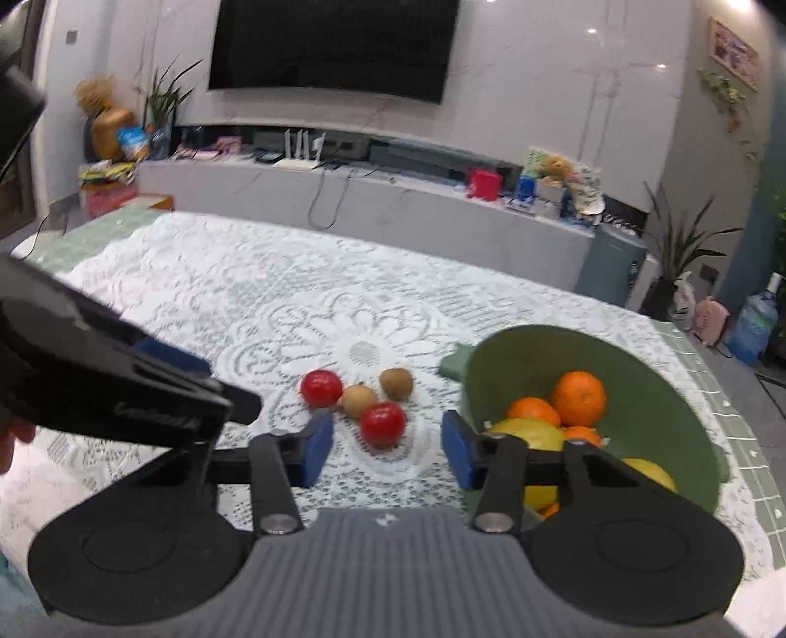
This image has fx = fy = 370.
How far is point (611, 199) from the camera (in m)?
1.53
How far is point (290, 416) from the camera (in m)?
0.26
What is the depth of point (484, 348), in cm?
23.2
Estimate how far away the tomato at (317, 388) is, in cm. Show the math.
Real size ~ 3.2 cm
Endpoints: (300, 391), (342, 386)
Apparent size = sqrt((342 - 300)**2 + (391 - 386)**2) = 42 px
Distance = focal length * real size / apparent size = 370 * 3.2 / 42 = 28.2 cm
